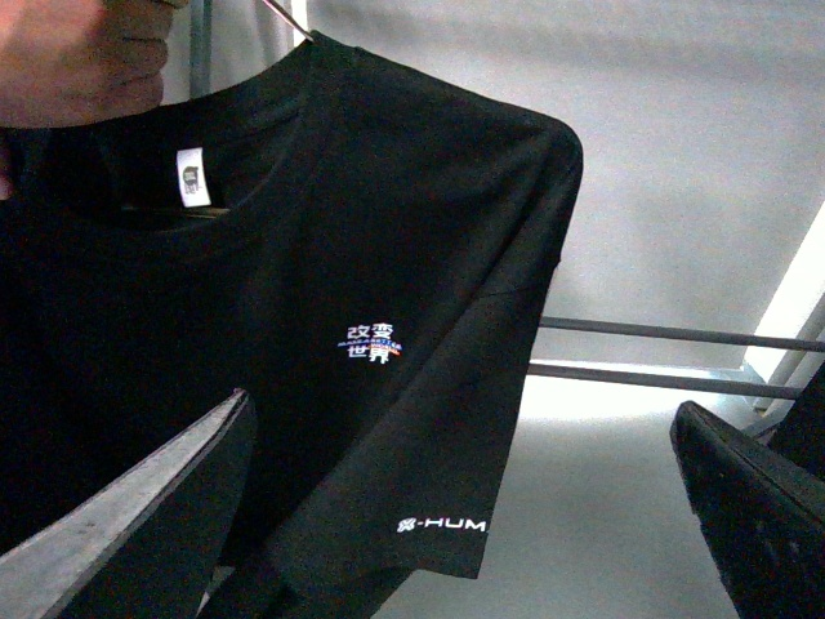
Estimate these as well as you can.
the black T-shirt at pixel (322, 258) left-right relation to gripper	left
the white neck label at pixel (191, 177) side relative to gripper (left/right)	left
the white neck label at pixel (191, 177) depth from viewpoint	26.8 cm
remaining end effector advance to the black T-shirt at pixel (322, 258)	18.0 cm
